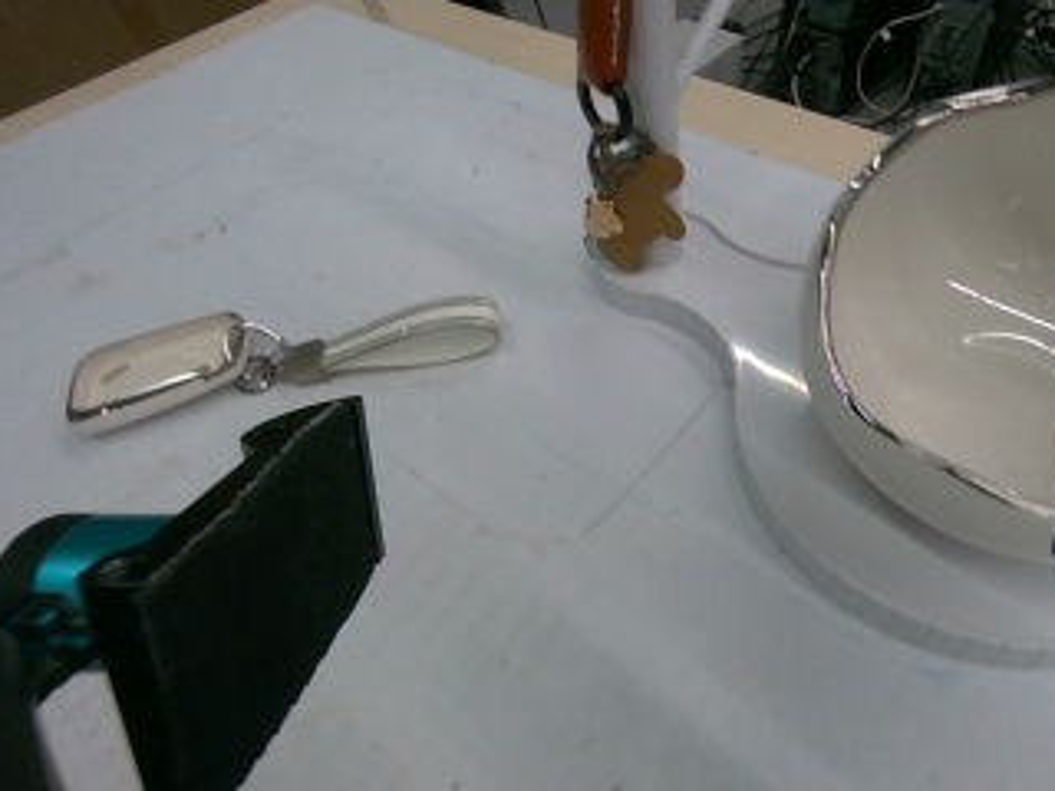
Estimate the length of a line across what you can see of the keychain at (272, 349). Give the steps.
Physical span ≈ 16.8 cm
Endpoints: (72, 390), (492, 305)
Apparent span = √((492 - 72)² + (390 - 305)²) = 429 px
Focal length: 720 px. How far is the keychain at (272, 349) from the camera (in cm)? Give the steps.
Distance = focal length · physical span / apparent span = 720 · 16.8 / 429 = 28.2 cm
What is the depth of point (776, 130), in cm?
42.8
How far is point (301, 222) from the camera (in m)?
0.365
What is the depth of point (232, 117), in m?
0.441
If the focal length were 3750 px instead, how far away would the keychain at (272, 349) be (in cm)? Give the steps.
Distance = focal length · physical span / apparent span = 3750 · 16.8 / 429 = 146.9 cm
